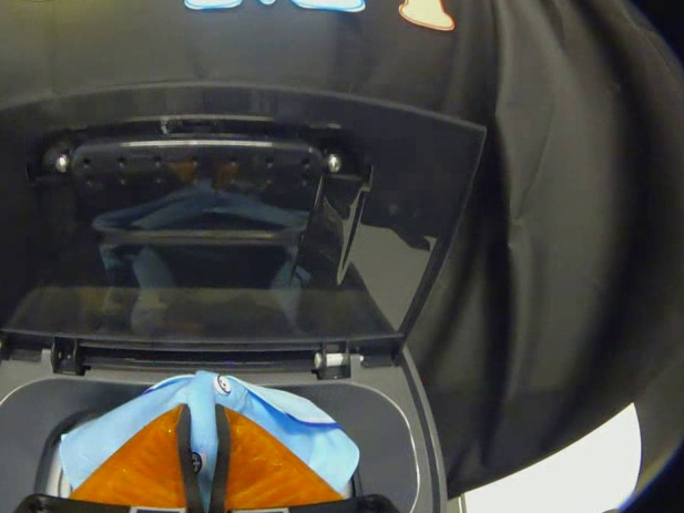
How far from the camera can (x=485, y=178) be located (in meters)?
0.835

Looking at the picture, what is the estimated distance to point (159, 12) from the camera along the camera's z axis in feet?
1.573

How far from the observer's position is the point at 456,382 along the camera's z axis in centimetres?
89.4

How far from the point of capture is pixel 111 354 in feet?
0.828

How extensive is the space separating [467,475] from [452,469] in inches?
2.06

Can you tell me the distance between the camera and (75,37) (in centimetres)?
44.0

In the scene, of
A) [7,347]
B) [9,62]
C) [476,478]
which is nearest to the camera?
[7,347]

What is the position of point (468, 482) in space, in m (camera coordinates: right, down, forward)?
(0.413, 0.650, 0.746)

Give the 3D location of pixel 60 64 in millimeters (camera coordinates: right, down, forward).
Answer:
(-498, -459, 457)

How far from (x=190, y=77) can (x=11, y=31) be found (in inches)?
16.77

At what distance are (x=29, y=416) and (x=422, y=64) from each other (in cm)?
96.1

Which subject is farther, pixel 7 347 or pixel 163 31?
pixel 163 31

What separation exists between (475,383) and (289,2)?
1065 millimetres

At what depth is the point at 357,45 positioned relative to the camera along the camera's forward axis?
0.640 m

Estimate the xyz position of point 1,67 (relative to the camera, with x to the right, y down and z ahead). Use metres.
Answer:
(-0.625, -0.480, 0.389)

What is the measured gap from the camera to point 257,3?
0.528 meters

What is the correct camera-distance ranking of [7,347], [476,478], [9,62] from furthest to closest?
[476,478]
[9,62]
[7,347]

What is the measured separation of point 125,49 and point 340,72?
1.407ft

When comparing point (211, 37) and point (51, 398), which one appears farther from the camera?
point (211, 37)

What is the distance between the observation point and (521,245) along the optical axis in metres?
0.760

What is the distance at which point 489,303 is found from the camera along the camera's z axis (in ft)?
2.840

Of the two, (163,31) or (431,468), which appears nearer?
(431,468)

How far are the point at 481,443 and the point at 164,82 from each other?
1.176 metres
